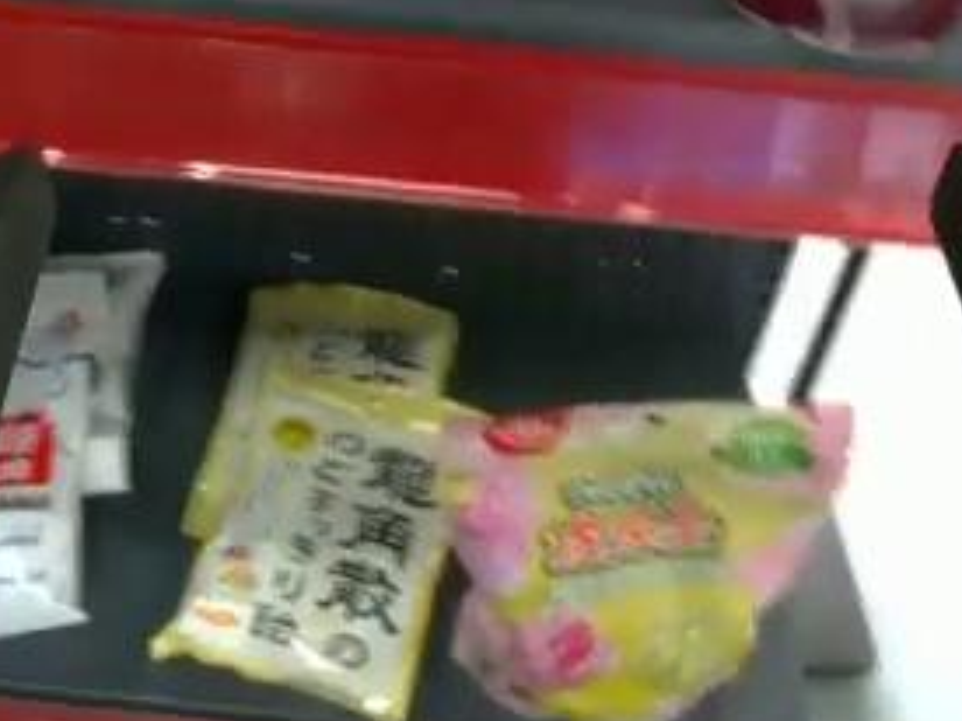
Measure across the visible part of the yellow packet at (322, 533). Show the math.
Real size ≈ 17.9 cm
Endpoints: (277, 685), (367, 387)
Size in the image = √((367 − 277)² + (685 − 387)²) = 311 px
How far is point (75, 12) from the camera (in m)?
0.275
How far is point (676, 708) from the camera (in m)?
0.582
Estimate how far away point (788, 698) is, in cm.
60.3
